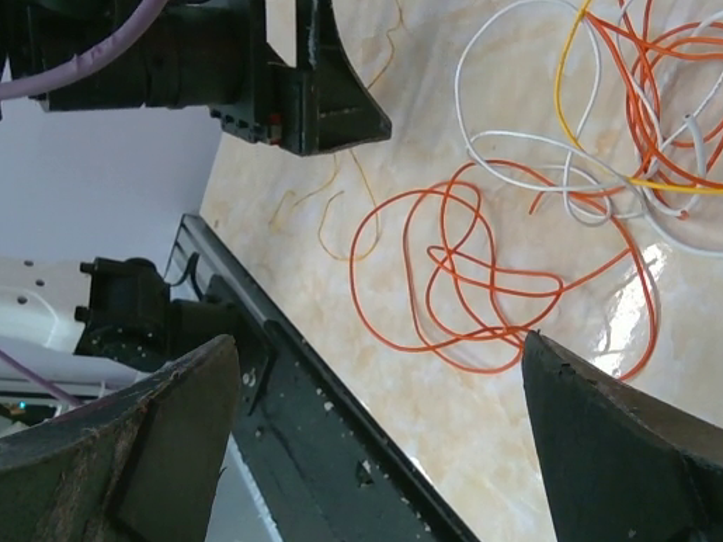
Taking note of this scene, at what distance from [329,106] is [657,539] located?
1.008ft

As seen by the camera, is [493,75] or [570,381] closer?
[570,381]

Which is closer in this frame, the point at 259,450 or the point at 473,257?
the point at 473,257

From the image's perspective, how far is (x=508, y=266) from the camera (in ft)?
0.967

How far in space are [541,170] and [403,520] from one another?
0.711 feet

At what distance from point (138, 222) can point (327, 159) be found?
0.422m

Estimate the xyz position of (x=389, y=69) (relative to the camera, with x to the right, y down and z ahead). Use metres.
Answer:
(0.022, -0.158, 0.430)

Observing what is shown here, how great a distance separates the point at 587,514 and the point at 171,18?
1.013 ft

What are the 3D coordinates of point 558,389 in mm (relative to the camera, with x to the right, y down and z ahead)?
(42, 26, 116)

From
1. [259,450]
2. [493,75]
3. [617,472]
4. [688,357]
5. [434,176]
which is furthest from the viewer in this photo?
[259,450]

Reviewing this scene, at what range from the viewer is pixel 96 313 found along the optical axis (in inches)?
18.31

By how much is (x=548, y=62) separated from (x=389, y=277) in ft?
0.555

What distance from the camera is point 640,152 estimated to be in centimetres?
24.0

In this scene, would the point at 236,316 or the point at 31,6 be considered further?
the point at 236,316

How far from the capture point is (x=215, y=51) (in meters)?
0.316

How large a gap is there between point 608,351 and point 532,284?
0.180 feet

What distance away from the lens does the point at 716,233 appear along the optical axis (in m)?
0.208

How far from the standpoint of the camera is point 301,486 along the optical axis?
0.418m

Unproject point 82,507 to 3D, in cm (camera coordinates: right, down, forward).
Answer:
(-3.6, 3.1, 7.4)

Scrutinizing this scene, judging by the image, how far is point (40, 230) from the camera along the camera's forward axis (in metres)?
0.743

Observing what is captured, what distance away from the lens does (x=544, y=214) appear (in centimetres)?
28.1

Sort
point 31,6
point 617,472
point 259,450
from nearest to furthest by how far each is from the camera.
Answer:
point 617,472 → point 31,6 → point 259,450

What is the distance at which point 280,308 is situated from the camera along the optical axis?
0.516 m
